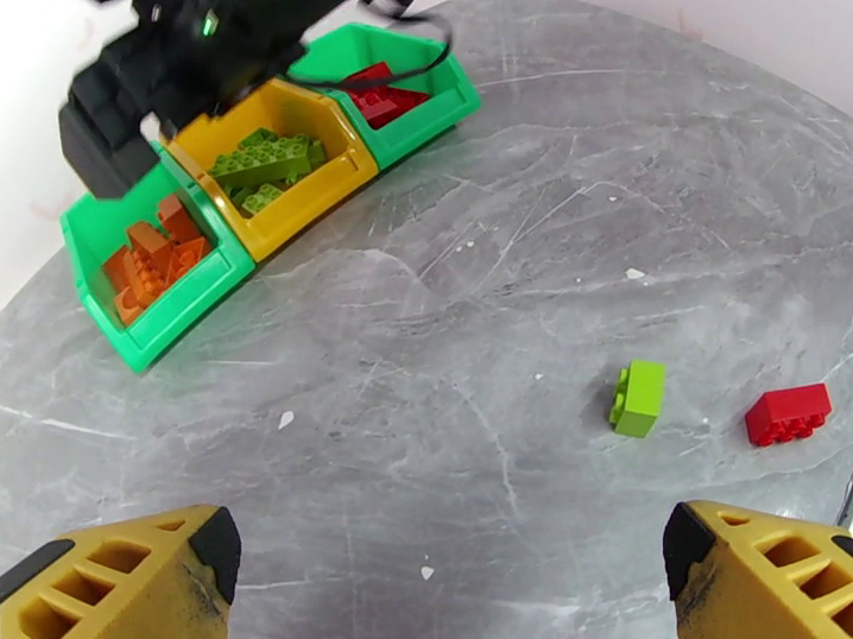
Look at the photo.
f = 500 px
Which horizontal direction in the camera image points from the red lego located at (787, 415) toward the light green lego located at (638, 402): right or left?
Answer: Left.
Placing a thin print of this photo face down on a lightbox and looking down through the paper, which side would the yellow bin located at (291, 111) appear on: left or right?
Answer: Right.
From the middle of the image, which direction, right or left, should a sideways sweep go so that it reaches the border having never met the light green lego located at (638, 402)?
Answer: Left.
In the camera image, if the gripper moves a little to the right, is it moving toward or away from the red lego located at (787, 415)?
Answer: Toward.
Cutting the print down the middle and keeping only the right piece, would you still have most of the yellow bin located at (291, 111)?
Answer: No.
